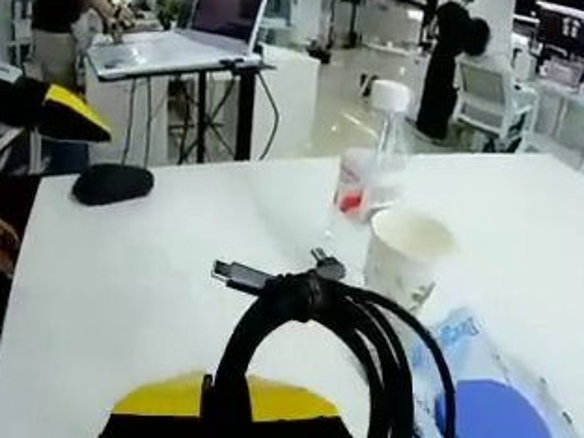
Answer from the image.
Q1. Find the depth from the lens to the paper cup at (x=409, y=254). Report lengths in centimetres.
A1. 27

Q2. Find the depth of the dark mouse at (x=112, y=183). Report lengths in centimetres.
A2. 42

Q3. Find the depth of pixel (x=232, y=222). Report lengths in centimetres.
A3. 42

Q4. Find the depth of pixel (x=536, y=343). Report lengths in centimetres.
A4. 31

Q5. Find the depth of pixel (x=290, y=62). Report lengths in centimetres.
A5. 192

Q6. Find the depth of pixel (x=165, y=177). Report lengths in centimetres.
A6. 50

